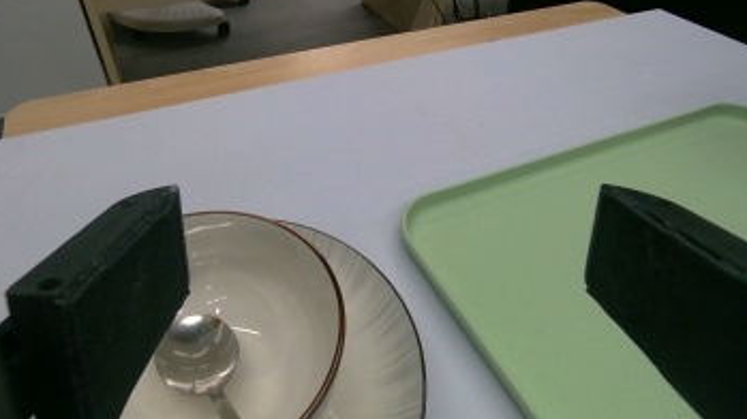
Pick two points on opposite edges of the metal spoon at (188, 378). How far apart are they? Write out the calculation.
Physical size ≈ 3.0 cm
Endpoints: (165, 381), (231, 374)
Apparent size = √((231 - 165)² + (381 - 374)²) = 66 px
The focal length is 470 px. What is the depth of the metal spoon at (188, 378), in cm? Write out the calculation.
Depth = focal length · physical size / apparent size = 470 · 3.0 / 66 = 21.4 cm
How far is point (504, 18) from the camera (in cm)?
63.6
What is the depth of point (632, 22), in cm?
59.5
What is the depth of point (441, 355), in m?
0.245
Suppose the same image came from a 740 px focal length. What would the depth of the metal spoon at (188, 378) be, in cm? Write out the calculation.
Depth = focal length · physical size / apparent size = 740 · 3.0 / 66 = 33.6 cm
